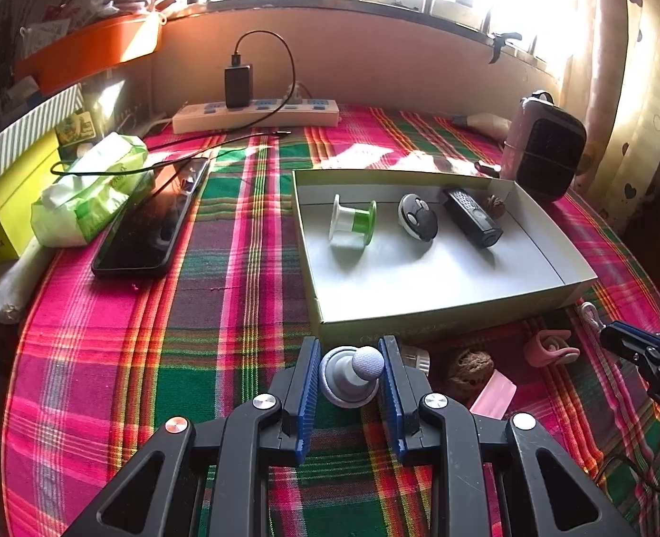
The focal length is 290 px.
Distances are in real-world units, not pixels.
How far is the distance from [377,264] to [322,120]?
0.284 meters

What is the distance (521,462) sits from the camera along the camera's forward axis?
0.152 ft

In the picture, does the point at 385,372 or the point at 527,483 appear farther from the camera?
the point at 385,372

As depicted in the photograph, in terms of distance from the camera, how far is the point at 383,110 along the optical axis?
0.500 meters

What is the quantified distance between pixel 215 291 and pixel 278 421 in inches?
5.05

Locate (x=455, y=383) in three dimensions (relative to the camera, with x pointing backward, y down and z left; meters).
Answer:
(-0.132, 0.059, -0.063)

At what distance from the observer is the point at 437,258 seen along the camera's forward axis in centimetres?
22.0

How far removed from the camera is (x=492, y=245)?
0.764 ft

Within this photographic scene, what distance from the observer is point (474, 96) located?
499 mm

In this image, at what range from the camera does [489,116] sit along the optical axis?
1.521 feet

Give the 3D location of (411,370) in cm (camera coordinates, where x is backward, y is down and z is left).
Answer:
(-9.3, 3.5, -2.8)

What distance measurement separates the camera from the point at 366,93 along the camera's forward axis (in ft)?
1.653

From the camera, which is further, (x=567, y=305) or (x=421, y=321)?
(x=567, y=305)

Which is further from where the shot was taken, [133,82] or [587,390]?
[133,82]

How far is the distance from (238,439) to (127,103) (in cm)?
54.4

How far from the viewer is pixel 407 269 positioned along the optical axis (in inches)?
8.23

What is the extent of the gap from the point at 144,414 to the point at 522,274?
0.976 ft
